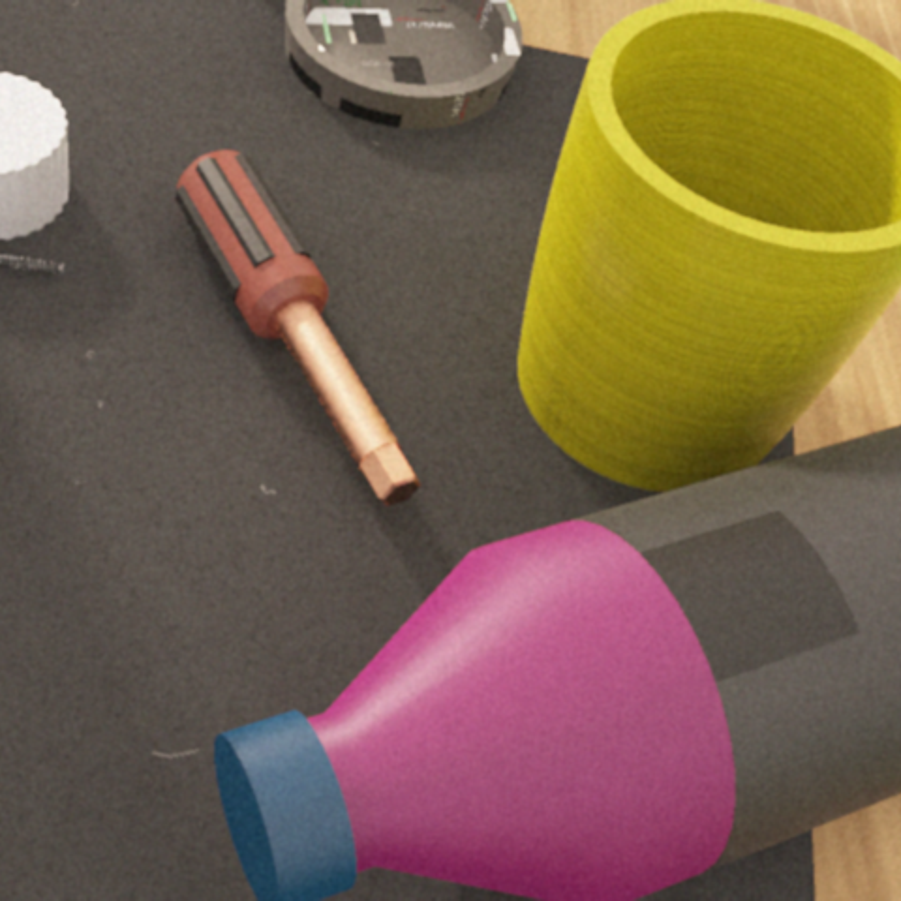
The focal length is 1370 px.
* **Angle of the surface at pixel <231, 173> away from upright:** 82°
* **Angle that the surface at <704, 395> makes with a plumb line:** 4°
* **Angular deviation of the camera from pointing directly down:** 39°
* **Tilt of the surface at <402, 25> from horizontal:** 0°
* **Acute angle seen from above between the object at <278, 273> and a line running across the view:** 61°
